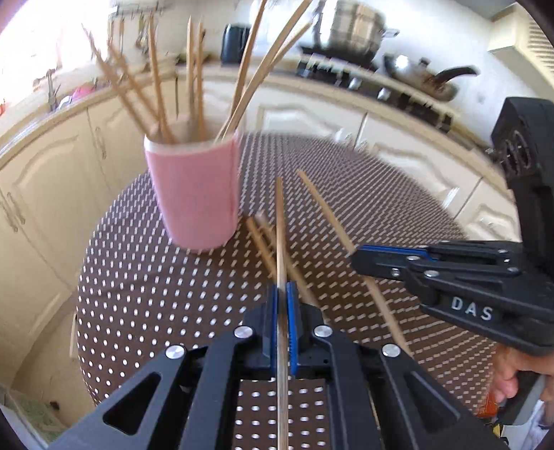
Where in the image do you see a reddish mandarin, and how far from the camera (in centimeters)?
This image doesn't seem to have a reddish mandarin in it.
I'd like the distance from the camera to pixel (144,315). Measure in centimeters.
14.7 centimetres.
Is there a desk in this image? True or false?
True.
